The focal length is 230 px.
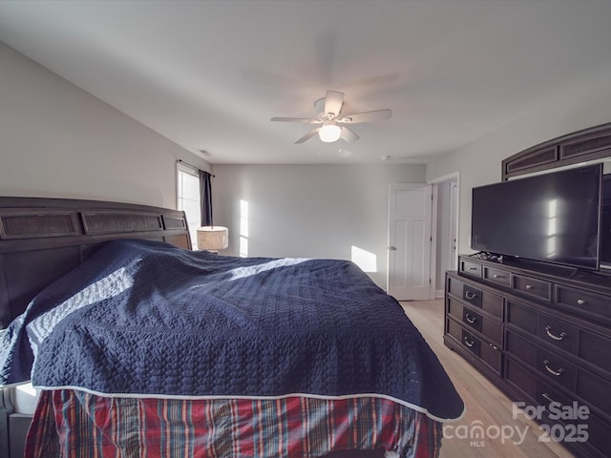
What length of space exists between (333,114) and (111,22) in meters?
1.43

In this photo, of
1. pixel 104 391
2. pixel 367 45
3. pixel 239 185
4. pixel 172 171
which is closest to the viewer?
pixel 104 391

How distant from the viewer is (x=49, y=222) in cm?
152

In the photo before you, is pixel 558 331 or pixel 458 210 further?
pixel 458 210

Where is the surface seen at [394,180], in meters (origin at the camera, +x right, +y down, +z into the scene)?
(1.65, -0.89, 4.32)

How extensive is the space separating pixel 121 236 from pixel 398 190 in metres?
3.93

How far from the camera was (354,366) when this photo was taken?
1052 mm

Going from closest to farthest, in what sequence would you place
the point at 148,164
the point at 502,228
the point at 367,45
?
the point at 367,45, the point at 502,228, the point at 148,164

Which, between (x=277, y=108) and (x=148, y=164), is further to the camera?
(x=148, y=164)

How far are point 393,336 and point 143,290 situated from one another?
1.45 meters

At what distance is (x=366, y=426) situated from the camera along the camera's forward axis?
40.6 inches

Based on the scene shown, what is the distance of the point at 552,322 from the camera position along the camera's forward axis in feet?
5.07

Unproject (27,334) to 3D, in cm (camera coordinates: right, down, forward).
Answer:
(-139, 53, 117)

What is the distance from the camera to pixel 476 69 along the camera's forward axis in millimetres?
1615

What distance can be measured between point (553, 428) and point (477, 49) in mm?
2452

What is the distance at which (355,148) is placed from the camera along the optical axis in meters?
3.37

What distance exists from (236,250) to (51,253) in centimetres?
300

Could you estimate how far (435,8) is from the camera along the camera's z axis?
1.15m

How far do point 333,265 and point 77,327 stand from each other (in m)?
1.81

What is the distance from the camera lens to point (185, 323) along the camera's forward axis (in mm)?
1134

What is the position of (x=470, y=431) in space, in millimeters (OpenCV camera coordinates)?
(1114, 1372, 1584)

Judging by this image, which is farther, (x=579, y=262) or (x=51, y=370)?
(x=579, y=262)

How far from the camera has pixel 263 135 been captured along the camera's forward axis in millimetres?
2850
